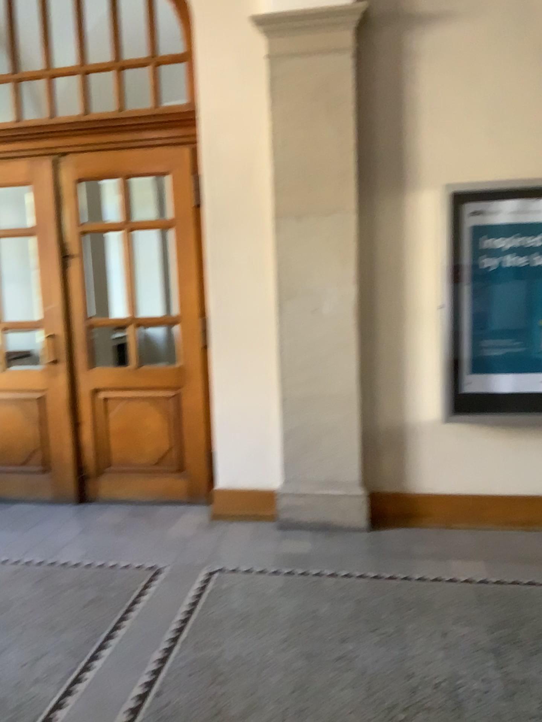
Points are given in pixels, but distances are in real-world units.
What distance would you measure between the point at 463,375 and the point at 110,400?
101 inches

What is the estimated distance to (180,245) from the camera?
4.39 meters

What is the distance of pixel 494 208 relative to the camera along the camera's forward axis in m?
3.68

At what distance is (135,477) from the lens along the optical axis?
463cm

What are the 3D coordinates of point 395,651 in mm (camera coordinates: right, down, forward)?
(554, 1319, 2670)

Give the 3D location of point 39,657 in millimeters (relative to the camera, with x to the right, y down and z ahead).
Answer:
(-1036, 1370, 2721)

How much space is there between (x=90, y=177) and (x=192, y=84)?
99 cm

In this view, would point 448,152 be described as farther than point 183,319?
No

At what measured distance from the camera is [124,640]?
2822 mm

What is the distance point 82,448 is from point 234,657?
96.5 inches

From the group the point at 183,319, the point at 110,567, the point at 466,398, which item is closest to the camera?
the point at 110,567

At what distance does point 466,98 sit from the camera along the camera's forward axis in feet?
12.3

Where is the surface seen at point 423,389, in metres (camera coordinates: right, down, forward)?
(0.99, 0.23, 3.91)

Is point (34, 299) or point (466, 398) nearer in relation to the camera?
point (466, 398)

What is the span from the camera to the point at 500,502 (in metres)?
3.96

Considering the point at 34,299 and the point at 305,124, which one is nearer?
the point at 305,124

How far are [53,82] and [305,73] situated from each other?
1895 mm

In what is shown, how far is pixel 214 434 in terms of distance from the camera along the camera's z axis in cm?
424

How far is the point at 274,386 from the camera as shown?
409cm

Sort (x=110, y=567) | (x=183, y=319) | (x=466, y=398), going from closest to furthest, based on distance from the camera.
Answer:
1. (x=110, y=567)
2. (x=466, y=398)
3. (x=183, y=319)

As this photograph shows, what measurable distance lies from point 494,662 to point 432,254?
2.26 m

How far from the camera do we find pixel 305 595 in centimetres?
319

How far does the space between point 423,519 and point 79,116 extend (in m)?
3.73
